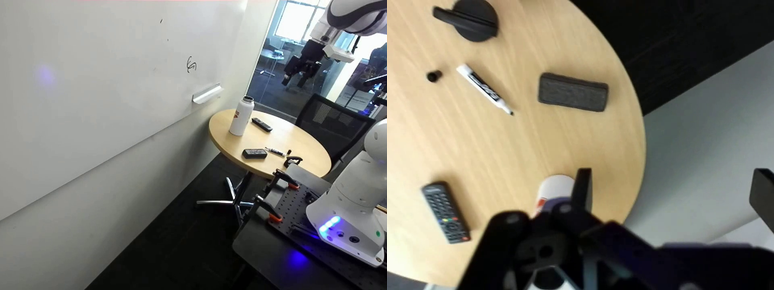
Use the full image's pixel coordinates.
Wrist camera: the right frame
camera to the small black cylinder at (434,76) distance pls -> 507 mm.
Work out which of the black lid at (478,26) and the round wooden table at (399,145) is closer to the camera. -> The black lid.
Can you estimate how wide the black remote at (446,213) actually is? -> 51 mm.
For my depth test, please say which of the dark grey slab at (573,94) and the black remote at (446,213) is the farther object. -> The black remote.
